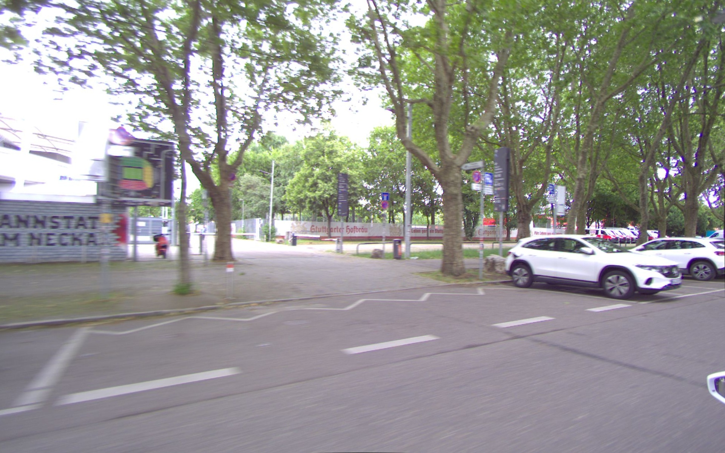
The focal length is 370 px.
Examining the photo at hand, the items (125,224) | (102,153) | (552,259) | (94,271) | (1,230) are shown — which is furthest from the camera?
(125,224)

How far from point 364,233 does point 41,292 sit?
129ft

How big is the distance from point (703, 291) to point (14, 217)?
23.0 metres

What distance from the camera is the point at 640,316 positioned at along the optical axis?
685 centimetres

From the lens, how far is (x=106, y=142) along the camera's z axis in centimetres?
835

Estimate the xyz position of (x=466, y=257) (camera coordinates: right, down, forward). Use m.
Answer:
(5.67, 1.50, 20.71)

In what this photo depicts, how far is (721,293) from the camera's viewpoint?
967 centimetres

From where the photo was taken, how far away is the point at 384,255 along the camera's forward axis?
805 inches

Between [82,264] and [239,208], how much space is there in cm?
4128

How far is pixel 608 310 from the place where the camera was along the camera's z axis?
7.38 metres

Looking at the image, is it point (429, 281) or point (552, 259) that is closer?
point (552, 259)

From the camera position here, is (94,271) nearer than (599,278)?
No

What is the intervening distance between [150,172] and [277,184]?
3602cm

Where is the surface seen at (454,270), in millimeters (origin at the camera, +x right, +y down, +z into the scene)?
(3263, 1447, 13555)

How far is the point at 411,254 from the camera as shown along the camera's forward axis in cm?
2131

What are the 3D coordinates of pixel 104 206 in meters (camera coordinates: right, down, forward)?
(-11.06, -0.94, 15.79)

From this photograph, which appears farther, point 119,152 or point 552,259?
point 552,259

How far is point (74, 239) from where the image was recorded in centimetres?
1531

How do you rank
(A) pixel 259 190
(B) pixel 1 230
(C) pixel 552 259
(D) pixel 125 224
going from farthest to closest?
1. (A) pixel 259 190
2. (D) pixel 125 224
3. (B) pixel 1 230
4. (C) pixel 552 259

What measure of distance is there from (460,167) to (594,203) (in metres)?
74.4

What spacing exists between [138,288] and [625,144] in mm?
49152

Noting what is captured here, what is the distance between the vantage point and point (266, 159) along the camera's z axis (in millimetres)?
54357

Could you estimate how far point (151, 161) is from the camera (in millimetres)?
16097
